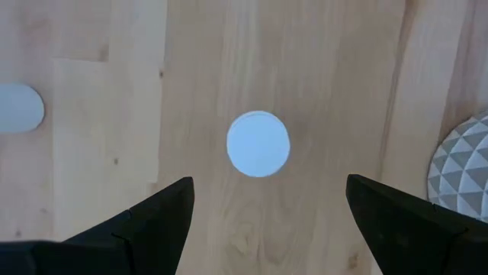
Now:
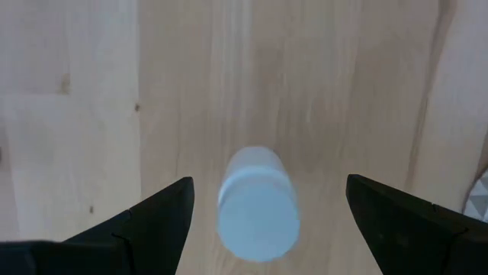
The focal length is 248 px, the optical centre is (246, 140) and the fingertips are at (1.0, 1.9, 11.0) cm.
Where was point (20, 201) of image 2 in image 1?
[58, 154]
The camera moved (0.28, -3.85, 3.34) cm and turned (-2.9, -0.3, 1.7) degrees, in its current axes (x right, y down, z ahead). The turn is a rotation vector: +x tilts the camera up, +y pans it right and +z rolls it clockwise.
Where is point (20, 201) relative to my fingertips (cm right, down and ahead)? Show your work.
Same point in image 1: (58, 154)
Lens distortion: small
Without the rotation = (58, 154) rotated by (2.9, 0.3, -1.7) degrees = (61, 147)
Shift in y = 147 - 201 = -54 px
Pixels from centre = 147 - 140 = 7 px
Depth = (focal length × move down - pixels from centre × move ahead) / shift = (248 × (-3.85) - 7 × 3.34) / (-54) = (-954.8 - 23.38) / (-54) = -978.18 / (-54) = 18.1 cm
Right of the camera ≈ -16.7 cm
Down from the camera ≈ 4.5 cm
Offset = (right, down, depth) - fingertips = (-16.7, 4.5, 18.1) - (1.0, 1.9, 11.0) = (-17.7, 2.6, 7.1) cm
Between the fingers? no
